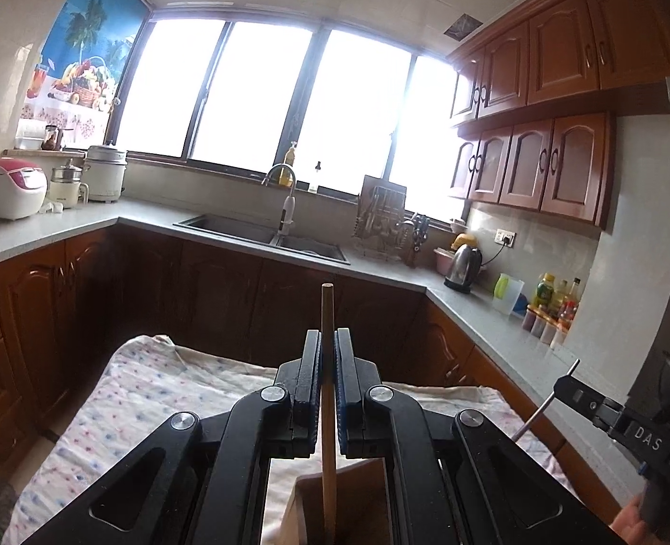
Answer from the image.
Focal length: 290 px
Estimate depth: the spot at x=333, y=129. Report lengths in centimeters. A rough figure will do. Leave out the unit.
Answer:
175
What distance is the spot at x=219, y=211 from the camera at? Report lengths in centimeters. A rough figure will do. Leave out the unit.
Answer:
164
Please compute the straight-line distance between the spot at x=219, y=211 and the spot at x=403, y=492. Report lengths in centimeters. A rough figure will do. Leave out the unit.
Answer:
178
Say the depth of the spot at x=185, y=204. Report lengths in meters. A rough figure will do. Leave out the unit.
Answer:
1.60
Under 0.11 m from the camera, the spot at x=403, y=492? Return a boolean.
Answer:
True
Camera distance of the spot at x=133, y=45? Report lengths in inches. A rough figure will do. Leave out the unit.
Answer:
49
